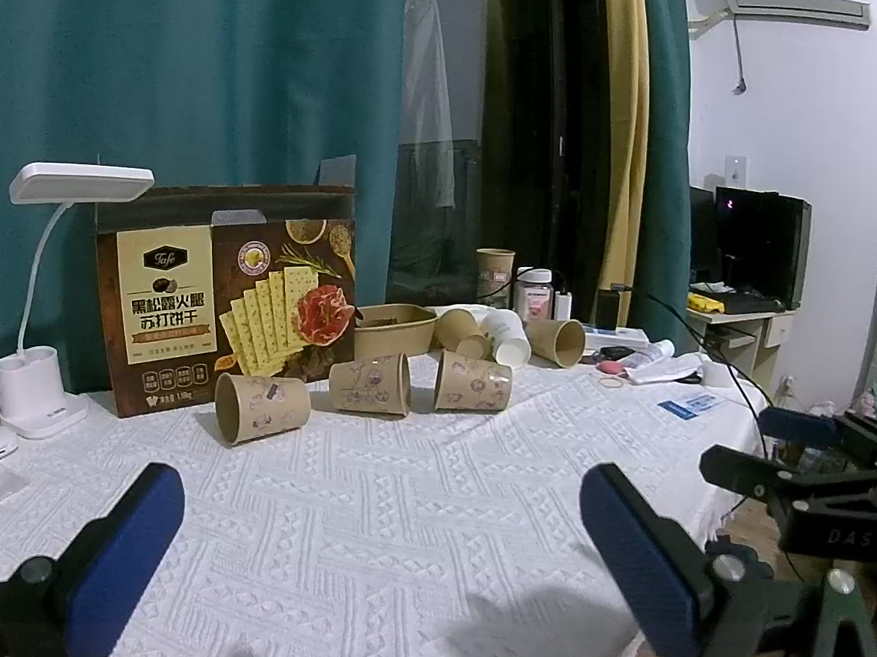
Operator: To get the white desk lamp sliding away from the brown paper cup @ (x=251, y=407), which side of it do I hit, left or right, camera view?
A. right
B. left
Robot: A
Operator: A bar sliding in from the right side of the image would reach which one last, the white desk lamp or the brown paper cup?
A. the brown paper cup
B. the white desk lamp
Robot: B
